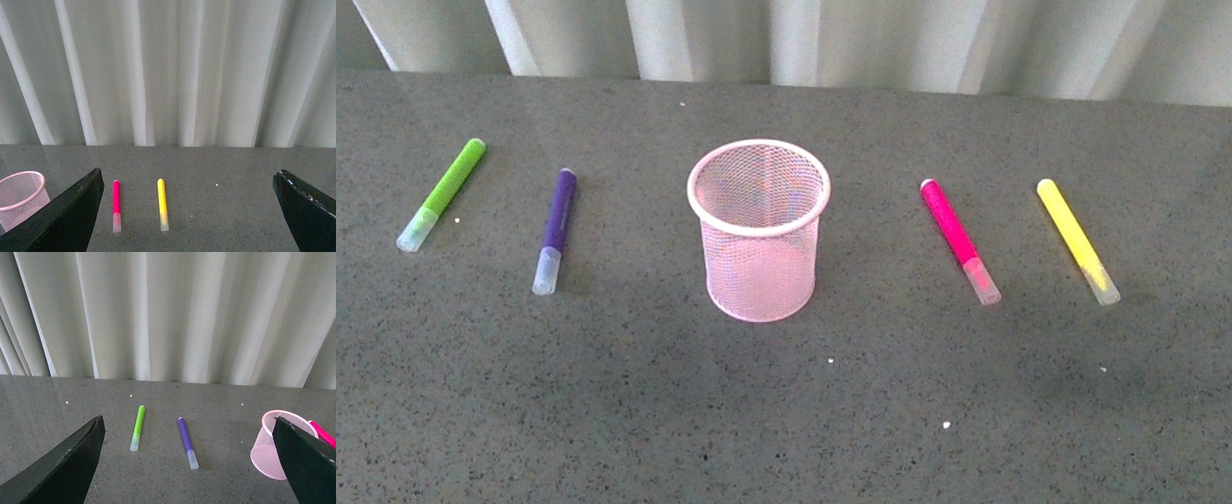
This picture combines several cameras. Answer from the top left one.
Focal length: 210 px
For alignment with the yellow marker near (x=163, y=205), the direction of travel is left.
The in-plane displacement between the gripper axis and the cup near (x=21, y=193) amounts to 29 centimeters left and 24 centimeters down.
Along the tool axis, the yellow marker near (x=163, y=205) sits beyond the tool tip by 22 centimeters.
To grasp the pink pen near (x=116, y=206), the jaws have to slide left.
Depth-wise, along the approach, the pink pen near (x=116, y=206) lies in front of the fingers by 22 centimeters.
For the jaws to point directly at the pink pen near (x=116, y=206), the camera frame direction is down.
